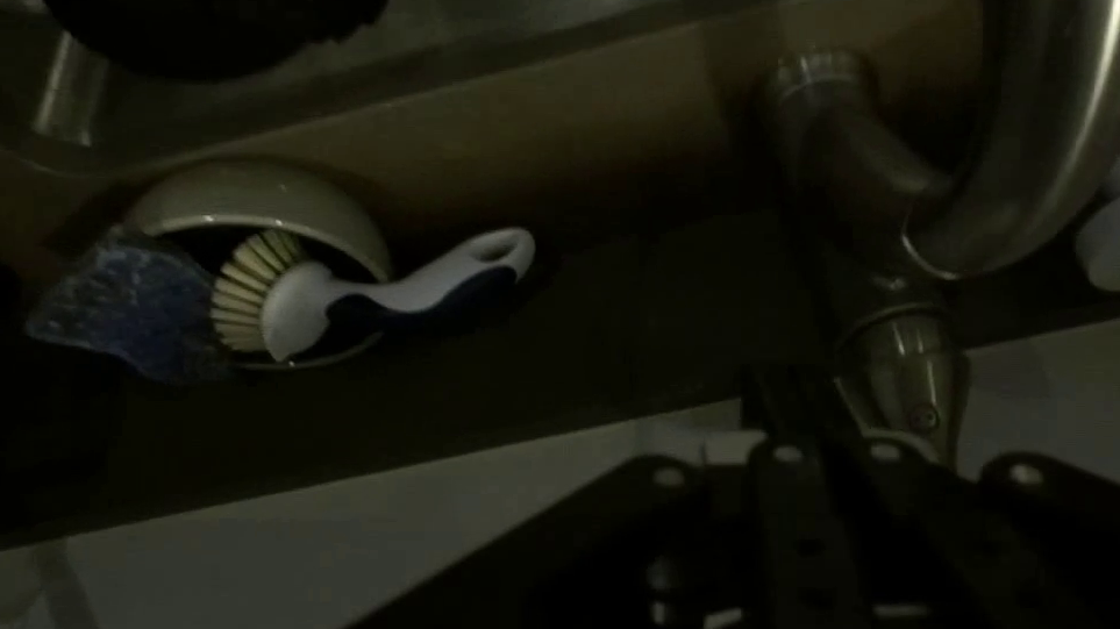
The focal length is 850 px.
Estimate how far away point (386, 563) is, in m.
0.450
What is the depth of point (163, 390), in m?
0.501
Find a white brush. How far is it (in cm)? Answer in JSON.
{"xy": [280, 293], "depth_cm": 40.0}
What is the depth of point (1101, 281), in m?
0.377
